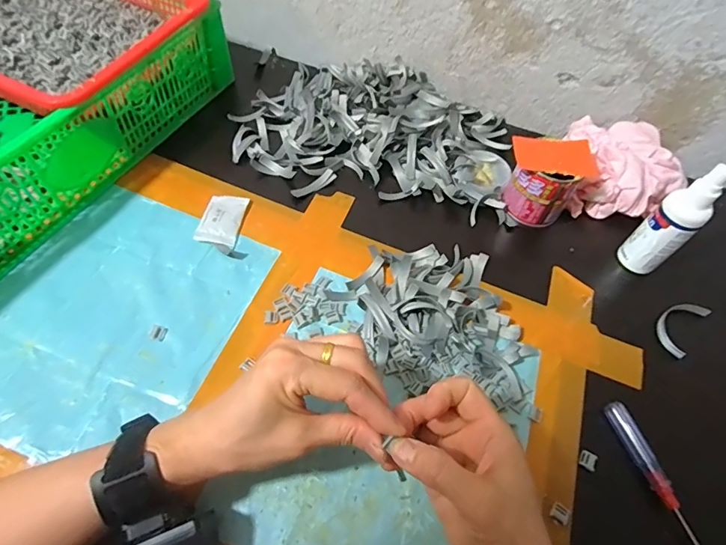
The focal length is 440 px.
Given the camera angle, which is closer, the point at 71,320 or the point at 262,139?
the point at 71,320

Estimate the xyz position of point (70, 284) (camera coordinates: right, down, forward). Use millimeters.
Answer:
(-266, 11, 402)

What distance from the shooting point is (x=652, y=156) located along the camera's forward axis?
0.49 meters

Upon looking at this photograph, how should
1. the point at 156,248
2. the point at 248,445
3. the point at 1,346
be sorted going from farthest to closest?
1. the point at 156,248
2. the point at 1,346
3. the point at 248,445

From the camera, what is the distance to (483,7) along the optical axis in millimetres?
496

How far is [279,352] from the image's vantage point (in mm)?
259

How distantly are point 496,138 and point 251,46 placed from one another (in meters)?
0.37

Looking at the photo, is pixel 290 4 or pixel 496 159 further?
pixel 290 4

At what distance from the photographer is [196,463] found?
26.3 centimetres

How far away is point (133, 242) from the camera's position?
0.43 metres

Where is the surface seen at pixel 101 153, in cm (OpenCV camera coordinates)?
(-27.2, -12.4, 46.0)

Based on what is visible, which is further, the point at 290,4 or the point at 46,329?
the point at 290,4

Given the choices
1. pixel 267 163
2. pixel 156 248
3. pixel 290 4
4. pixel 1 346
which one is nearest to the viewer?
pixel 1 346

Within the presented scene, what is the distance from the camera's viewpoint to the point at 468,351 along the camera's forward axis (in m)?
0.39

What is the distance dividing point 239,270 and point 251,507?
0.679 ft

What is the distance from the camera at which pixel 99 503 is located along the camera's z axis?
252 mm

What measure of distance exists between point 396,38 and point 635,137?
0.31 meters

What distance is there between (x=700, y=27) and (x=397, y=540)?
0.55 metres

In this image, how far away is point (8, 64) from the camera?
491 millimetres

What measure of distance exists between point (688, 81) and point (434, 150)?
0.28m

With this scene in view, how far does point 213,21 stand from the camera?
1.687 ft

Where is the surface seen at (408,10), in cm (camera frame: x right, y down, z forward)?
(5.4, -31.4, 53.0)

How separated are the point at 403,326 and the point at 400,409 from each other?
0.12 metres
